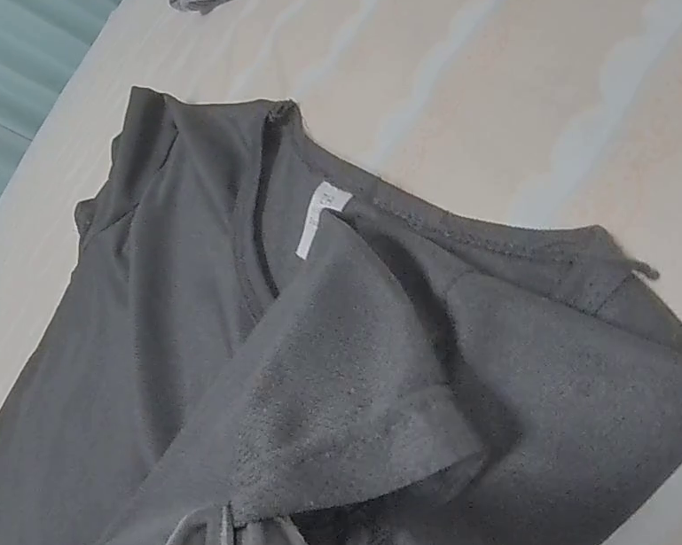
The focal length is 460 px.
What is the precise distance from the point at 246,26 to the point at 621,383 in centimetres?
34.6

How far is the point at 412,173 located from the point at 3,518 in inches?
15.33

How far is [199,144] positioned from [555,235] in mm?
211

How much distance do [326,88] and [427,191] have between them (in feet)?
0.324

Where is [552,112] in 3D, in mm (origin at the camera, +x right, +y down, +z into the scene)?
(71, -51, 146)

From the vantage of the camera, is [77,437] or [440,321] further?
[77,437]

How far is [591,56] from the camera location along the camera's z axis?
0.467 ft

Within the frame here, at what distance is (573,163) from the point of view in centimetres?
13.5

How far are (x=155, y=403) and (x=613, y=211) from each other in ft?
0.660

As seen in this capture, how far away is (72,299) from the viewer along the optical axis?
32.4 cm

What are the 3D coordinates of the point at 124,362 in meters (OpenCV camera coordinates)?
(-0.122, 0.052, 0.241)

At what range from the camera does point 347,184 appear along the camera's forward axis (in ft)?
0.602

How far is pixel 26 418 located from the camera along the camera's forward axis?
0.312 m

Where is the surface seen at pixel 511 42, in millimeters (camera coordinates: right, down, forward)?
(68, -86, 166)

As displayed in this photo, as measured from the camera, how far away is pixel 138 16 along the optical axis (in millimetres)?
713

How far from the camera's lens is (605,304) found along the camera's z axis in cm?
11.2

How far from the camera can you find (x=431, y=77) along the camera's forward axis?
0.187 m

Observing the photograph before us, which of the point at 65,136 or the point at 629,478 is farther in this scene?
the point at 65,136

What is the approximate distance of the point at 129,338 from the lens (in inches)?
9.72

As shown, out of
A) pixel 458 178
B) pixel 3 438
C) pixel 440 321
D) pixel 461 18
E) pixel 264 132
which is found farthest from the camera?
pixel 3 438

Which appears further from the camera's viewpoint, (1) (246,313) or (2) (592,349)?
(1) (246,313)

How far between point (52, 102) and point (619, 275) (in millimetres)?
1759

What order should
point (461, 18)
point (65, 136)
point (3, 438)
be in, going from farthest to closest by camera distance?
1. point (65, 136)
2. point (3, 438)
3. point (461, 18)
